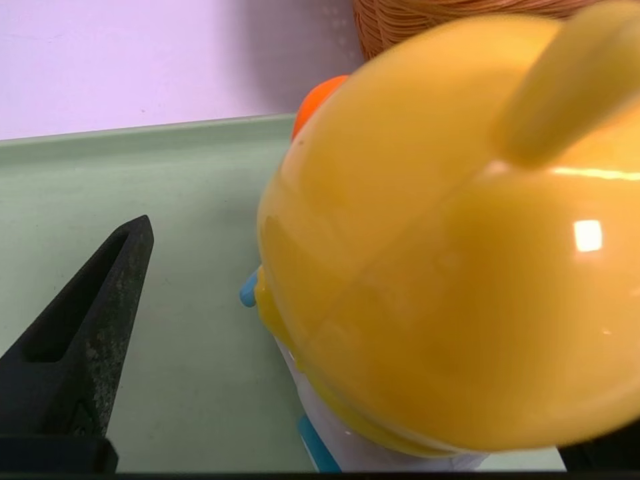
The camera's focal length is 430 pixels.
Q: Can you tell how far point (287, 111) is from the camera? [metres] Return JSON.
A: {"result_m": 0.191}
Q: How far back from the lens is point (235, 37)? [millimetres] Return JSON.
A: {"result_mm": 211}
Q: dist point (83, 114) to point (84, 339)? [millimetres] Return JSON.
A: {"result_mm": 144}
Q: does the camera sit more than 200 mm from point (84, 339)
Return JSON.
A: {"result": false}
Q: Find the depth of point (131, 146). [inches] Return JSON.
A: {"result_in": 6.6}
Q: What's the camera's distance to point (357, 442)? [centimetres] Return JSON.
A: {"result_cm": 9.4}
